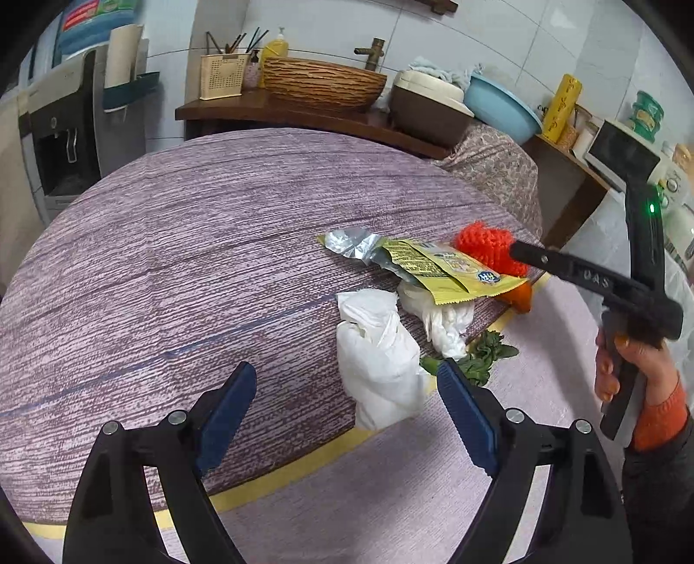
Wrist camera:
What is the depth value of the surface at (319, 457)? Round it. 12 cm.
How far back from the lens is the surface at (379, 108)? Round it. 76 cm.
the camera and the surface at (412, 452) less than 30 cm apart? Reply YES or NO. YES.
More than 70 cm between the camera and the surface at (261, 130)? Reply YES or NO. NO.
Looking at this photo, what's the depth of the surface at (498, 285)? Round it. 17 cm.
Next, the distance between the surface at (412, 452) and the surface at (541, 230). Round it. 108 cm.
